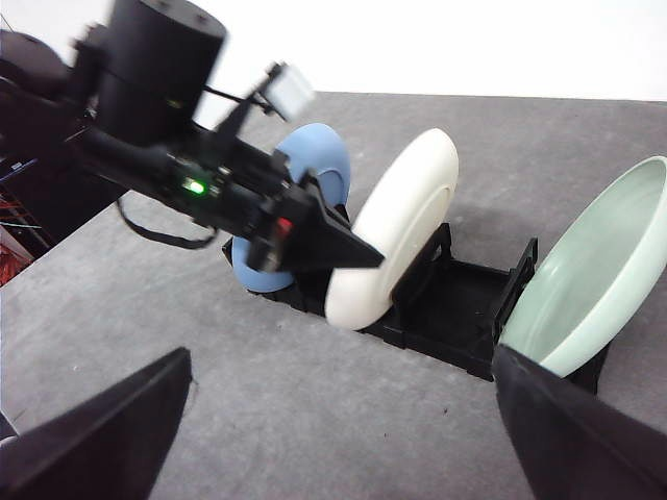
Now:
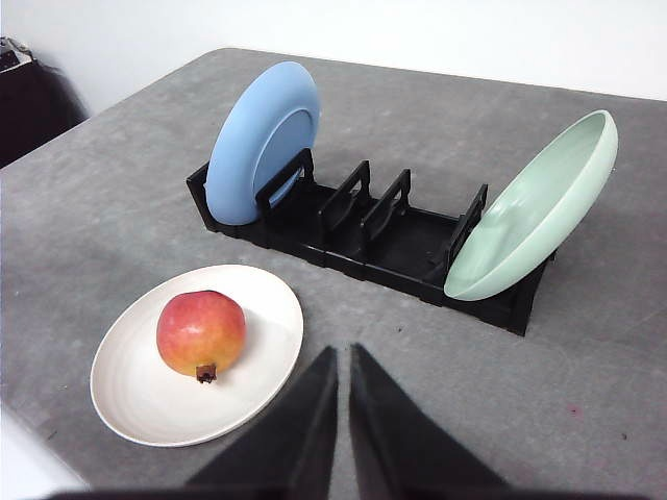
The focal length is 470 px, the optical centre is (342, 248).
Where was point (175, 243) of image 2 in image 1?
[218, 308]
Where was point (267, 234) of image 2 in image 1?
[303, 299]
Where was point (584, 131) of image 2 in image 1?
[642, 178]
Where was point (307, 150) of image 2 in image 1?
[341, 206]
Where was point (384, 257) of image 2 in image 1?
[426, 323]
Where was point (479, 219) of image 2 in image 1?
[530, 278]
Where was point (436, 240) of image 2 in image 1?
[484, 298]
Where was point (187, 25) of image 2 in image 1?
[234, 73]
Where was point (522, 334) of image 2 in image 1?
hidden
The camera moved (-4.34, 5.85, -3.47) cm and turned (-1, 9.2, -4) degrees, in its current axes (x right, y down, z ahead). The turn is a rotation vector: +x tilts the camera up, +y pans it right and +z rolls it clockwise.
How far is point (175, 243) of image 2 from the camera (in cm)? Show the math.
In image 1: (218, 308)
Lens distortion: small
With the camera's turn undone = (218, 308) rotated by (1, -9.2, 4) degrees = (129, 291)
Disparity in y = 291 - 243 = 48 px
Pixels from centre = 291 - 248 = 43 px
Depth = (focal length * move down - pixels from centre * move ahead) / disparity = (470 * 5.85 - 43 * (-3.47)) / 48 = (2749.5 - (-149.21)) / 48 = 2898.71 / 48 = 60.4 cm
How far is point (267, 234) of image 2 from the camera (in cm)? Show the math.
In image 1: (303, 299)
Lens distortion: small
With the camera's turn undone = (303, 299) rotated by (1, -9.2, 4) degrees = (222, 286)
Disparity in y = 286 - 234 = 52 px
Pixels from centre = 286 - 248 = 38 px
Depth = (focal length * move down - pixels from centre * move ahead) / disparity = (470 * 5.85 - 38 * (-3.47)) / 52 = (2749.5 - (-131.86)) / 52 = 2881.36 / 52 = 55.4 cm
